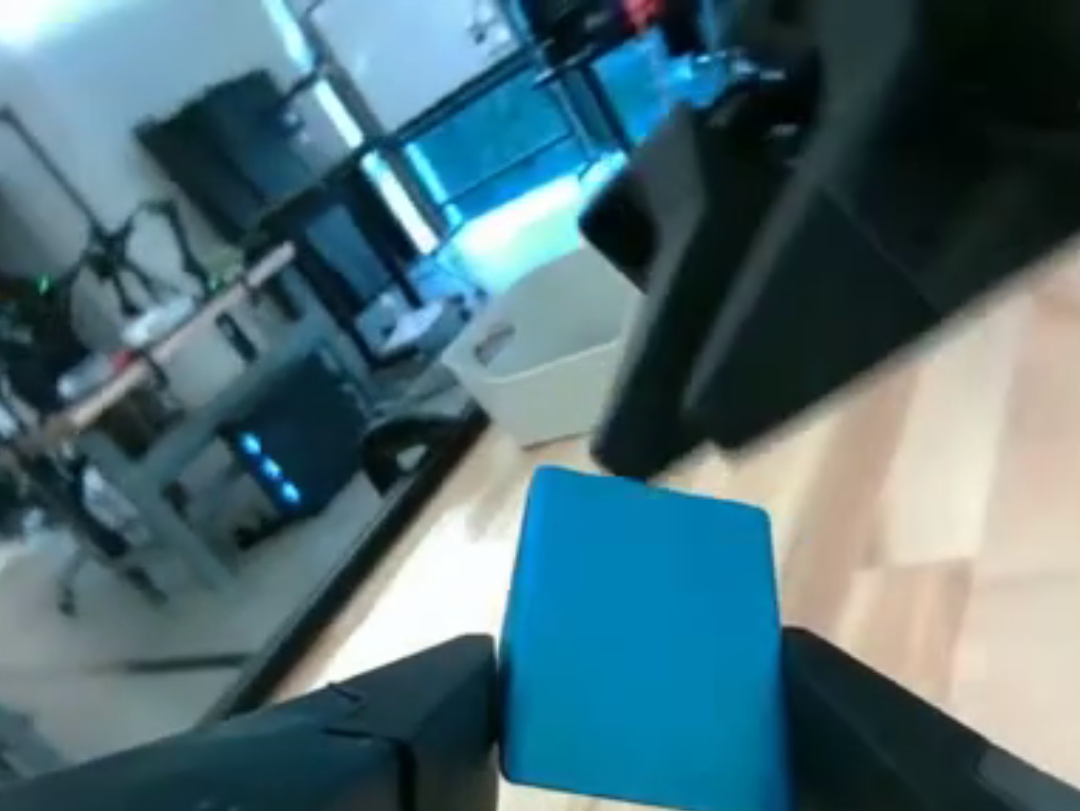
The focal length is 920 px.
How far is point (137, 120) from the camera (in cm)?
421.4
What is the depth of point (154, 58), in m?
4.265
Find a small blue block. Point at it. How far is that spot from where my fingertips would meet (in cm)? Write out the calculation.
Where the fingertips would meet: at (627, 681), depth ≈ 11.0 cm
Small blue block: at (642, 599), depth ≈ 10.0 cm
Ahead = object depth - fingertip depth = 10.0 - 11.0 = -1.0 cm
Right of the fingertips ≈ 0.1 cm
Down from the fingertips ≈ -1.1 cm
Straight-line distance = √(ahead² + right² + down²) = √((-1.0)² + 0.1² + (-1.1)²) = 1.5 cm
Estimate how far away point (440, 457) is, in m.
0.701
